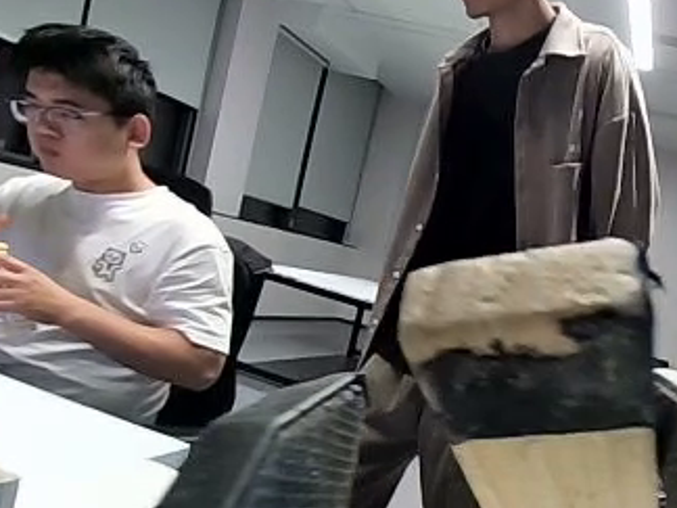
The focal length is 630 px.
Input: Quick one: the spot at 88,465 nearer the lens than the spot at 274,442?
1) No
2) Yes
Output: 1
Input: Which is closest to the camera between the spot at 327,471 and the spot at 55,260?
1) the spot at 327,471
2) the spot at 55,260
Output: 1
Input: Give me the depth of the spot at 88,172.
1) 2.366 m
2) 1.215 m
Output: 2
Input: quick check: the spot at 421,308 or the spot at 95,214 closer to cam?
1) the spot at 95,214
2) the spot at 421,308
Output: 2
